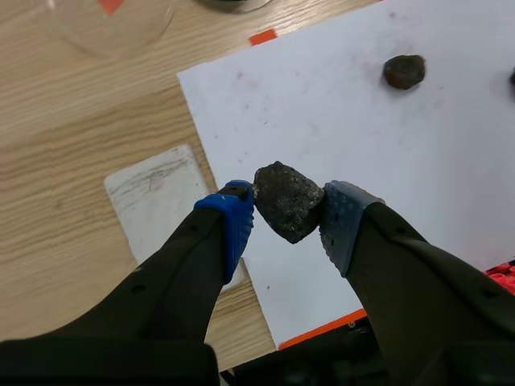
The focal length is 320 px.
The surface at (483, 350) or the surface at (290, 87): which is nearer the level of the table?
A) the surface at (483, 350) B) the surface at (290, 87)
B
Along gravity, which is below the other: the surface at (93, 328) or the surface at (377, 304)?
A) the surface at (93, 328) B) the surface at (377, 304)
B
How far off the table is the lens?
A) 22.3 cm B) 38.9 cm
A
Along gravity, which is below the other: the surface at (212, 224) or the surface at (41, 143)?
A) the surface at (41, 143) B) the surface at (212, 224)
A
